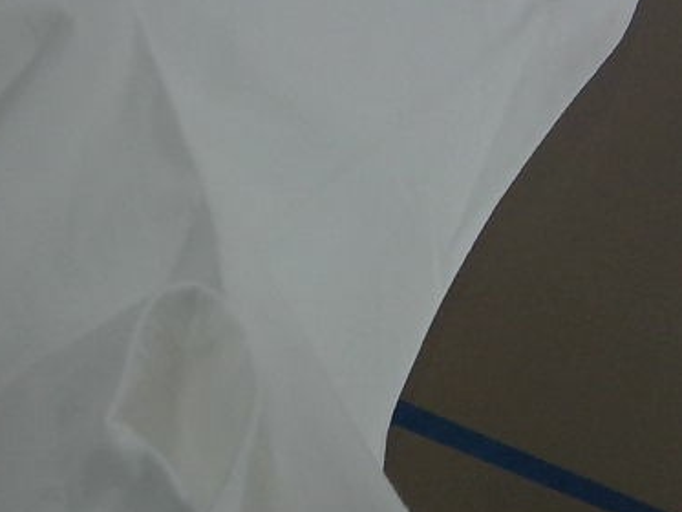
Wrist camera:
3D dist the spot at (591,361) to the spot at (147,136) (centimetres): 23
3D dist the spot at (642,350) to the spot at (538,63) (centimetres): 15
proximity winner the spot at (211,154) vs the spot at (675,319): spot at (211,154)
the spot at (642,350) or the spot at (147,136) nearer camera: spot at (147,136)
the spot at (538,63) camera distance (centimetres): 36
estimated depth of the spot at (648,0) (centimetres): 39
